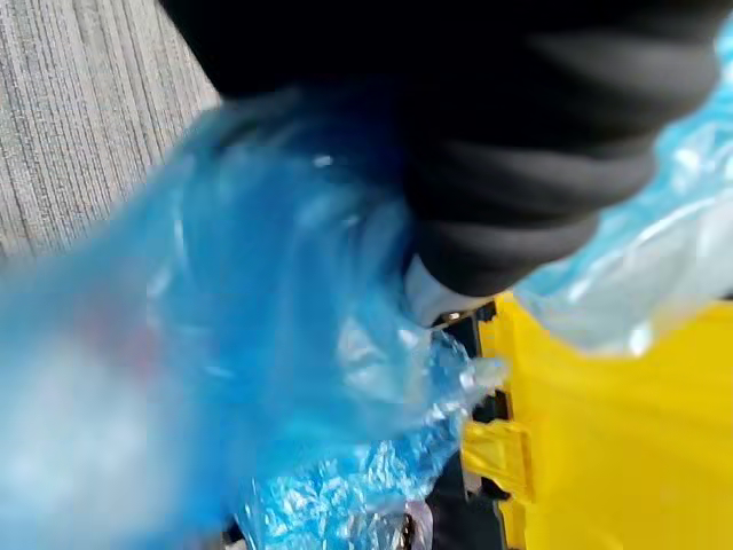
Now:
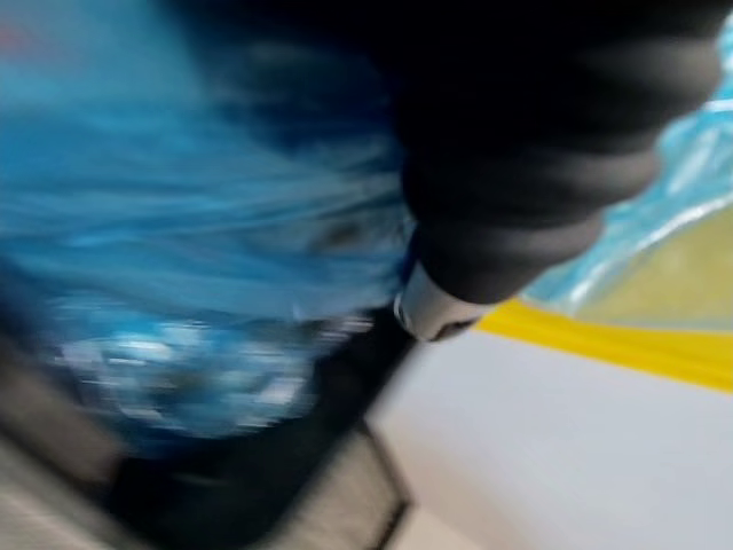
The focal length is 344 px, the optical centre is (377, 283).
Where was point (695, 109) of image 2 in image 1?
on the gripper
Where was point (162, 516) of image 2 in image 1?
out of view
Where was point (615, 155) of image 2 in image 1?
on the gripper
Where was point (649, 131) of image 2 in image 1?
on the gripper
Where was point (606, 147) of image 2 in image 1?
on the gripper
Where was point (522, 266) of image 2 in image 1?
on the gripper
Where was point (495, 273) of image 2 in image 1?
on the gripper
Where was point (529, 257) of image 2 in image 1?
on the gripper
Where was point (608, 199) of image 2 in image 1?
on the gripper
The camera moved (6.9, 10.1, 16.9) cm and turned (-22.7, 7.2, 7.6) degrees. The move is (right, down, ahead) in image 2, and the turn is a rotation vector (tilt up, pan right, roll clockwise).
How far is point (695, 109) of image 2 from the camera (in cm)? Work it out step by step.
In image 1: it moves with the camera, so can't triangulate
Depth ~ 6.1 cm
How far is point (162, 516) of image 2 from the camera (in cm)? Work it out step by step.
In image 1: out of view, so can't triangulate
Depth ~ 18.3 cm
